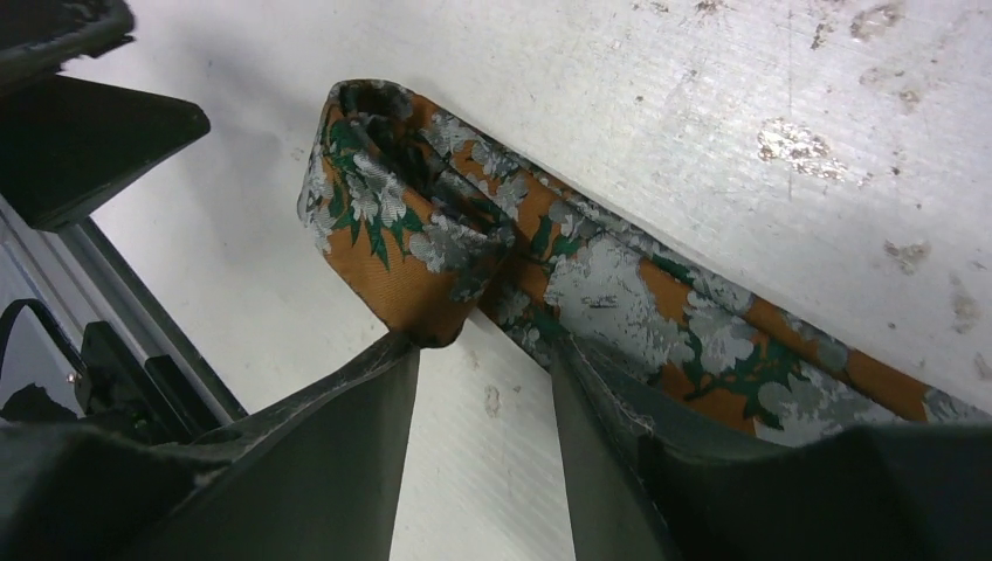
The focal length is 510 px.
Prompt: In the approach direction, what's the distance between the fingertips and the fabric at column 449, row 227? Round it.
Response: approximately 0.02 metres

